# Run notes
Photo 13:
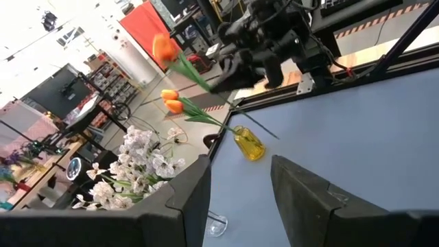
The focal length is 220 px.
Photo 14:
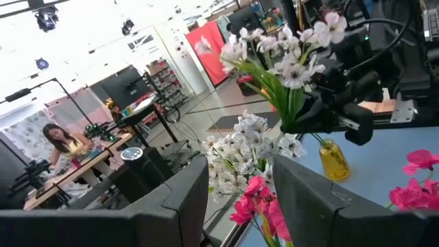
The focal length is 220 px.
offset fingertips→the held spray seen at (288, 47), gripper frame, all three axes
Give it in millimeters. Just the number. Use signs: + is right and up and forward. (84, 52, 236)
